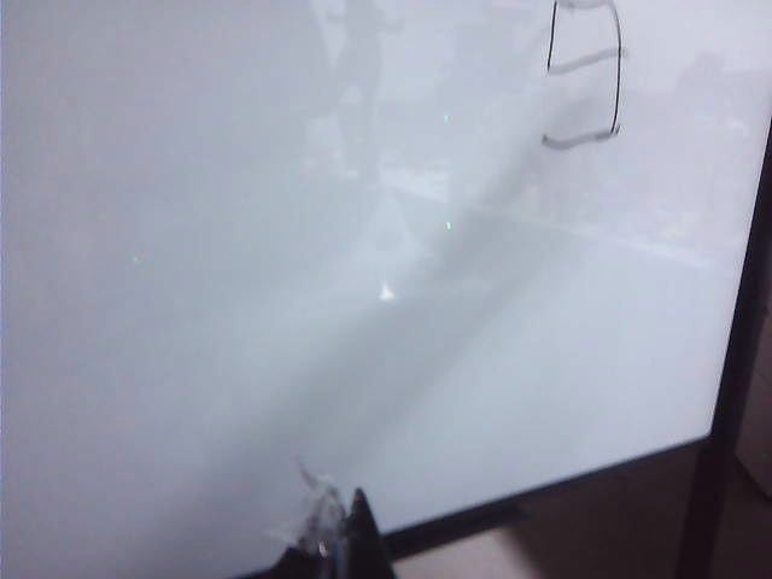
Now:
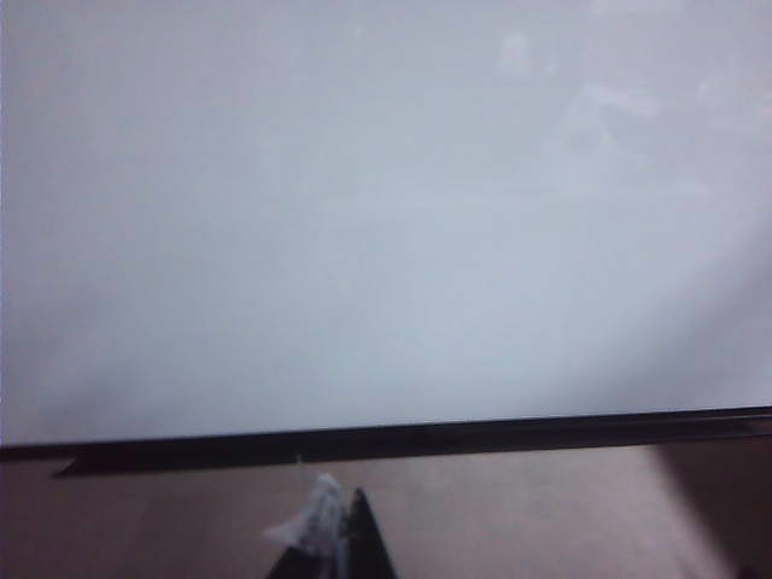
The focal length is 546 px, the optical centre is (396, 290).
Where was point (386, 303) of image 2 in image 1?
[196, 478]
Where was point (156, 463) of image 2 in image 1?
out of view
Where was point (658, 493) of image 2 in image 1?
[491, 544]
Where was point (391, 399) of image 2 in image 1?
[213, 561]
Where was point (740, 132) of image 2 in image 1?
[461, 302]
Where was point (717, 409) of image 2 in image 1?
[490, 502]
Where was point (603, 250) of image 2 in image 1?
[378, 400]
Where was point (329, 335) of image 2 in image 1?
[144, 518]
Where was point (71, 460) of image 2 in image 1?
out of view
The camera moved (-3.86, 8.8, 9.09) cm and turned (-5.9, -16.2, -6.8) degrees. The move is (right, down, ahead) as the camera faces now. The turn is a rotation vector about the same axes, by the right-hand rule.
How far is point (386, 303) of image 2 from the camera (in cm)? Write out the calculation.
In image 1: (196, 478)
Lens distortion: small
Without the rotation = (196, 478) rotated by (5.9, 16.2, 6.8) degrees = (346, 393)
Disparity in y = 393 - 303 = 90 px
Pixels from centre = 393 - 290 = 103 px
Depth = (focal length * move down - pixels from centre * move ahead) / disparity = (546 * 8.8 - 103 * 9.09) / 90 = (4804.8 - 936.27) / 90 = 3868.53 / 90 = 43.0 cm
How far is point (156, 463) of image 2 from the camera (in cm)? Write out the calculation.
In image 1: out of view, so can't triangulate
Depth by eye ~ 49.1 cm
